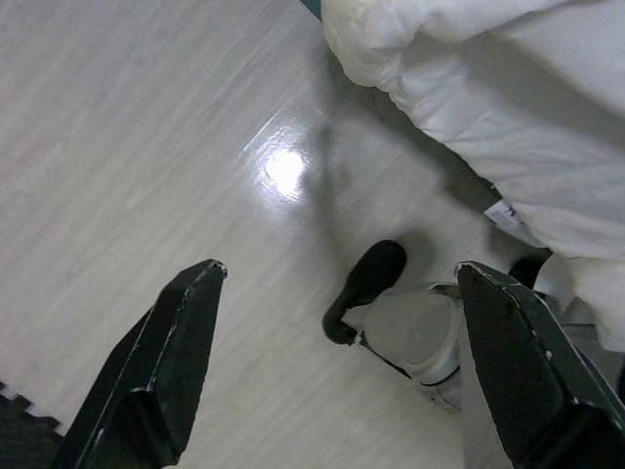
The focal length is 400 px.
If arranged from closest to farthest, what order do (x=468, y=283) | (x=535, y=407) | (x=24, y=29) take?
1. (x=535, y=407)
2. (x=468, y=283)
3. (x=24, y=29)

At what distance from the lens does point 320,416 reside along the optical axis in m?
0.679

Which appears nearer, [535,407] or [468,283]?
[535,407]

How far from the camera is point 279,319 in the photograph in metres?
0.647

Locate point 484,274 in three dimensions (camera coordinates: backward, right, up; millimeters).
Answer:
(-99, 42, -10)

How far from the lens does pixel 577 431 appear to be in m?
0.067

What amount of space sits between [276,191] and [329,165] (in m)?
0.092

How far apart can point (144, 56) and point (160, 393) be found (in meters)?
0.647

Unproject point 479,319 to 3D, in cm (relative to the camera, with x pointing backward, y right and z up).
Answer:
(-10.1, 4.1, -2.2)

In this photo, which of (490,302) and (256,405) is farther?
(256,405)

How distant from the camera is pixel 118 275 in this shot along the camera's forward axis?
632 mm

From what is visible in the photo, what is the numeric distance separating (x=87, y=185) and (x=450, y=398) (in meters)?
0.593

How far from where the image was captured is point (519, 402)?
0.079m

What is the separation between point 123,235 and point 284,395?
1.207 ft

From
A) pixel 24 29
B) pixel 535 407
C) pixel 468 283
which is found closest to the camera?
pixel 535 407

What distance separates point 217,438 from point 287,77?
0.595m

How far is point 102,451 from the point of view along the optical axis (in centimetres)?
6.0

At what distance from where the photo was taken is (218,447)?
0.663 metres

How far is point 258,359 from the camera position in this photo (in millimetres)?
651

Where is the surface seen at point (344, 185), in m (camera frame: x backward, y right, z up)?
(-0.628, 0.044, 0.075)

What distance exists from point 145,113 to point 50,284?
313 mm

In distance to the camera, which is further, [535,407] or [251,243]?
[251,243]

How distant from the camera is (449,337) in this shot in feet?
0.956
